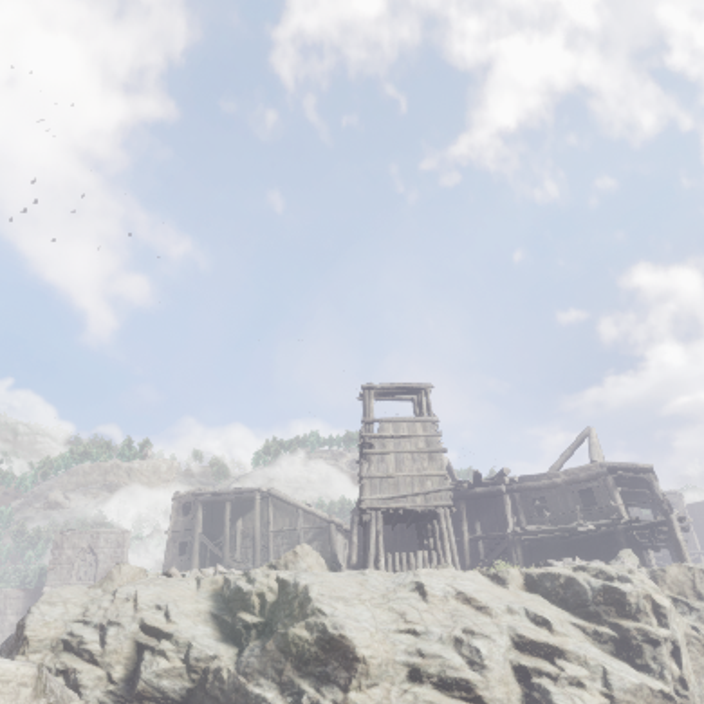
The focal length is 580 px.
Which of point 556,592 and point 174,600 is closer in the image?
point 174,600

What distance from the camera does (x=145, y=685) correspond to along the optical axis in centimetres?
1368

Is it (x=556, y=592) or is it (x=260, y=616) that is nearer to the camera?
(x=260, y=616)

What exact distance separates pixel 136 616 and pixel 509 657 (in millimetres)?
9513

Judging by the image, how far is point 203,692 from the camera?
45.0ft

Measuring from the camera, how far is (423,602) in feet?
48.4

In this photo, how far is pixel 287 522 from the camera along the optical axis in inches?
1694

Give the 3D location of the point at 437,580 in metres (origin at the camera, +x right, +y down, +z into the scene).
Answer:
(2.36, 6.38, 15.60)

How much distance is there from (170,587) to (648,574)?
15.4m

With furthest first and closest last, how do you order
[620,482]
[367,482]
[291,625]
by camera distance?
[620,482] → [367,482] → [291,625]

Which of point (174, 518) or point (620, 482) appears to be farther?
point (174, 518)

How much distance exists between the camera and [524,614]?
586 inches

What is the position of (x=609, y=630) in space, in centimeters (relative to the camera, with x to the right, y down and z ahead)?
(702, 775, 1543)

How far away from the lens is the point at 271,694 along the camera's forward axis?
41.4 ft

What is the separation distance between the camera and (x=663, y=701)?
14.5m

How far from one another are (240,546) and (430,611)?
31.4 metres

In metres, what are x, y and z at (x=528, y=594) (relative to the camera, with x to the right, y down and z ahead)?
(5.21, 7.34, 16.81)

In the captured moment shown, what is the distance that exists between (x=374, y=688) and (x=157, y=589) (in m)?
7.06

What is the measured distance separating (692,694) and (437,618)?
24.7 ft

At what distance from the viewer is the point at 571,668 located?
1371 cm

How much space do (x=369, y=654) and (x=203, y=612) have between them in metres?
5.26

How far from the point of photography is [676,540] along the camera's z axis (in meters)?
24.0

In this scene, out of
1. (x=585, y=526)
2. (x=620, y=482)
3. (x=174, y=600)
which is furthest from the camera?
(x=620, y=482)
